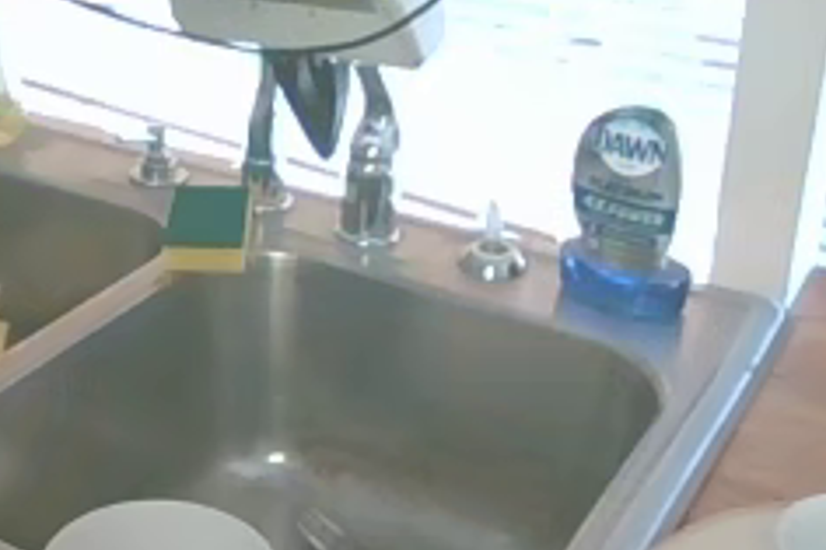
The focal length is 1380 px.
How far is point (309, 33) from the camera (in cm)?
88.0
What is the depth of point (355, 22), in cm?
85.1
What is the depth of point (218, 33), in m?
0.93
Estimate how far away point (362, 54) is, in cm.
86.4
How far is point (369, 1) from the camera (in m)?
0.83
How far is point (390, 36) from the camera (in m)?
0.84
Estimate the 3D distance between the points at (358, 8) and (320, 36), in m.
0.04
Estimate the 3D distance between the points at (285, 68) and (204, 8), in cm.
6.7
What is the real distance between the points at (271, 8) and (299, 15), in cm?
2.2
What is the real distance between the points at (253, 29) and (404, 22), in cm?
12.3
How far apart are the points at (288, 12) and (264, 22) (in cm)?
2.5
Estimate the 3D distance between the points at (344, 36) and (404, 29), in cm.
5.0
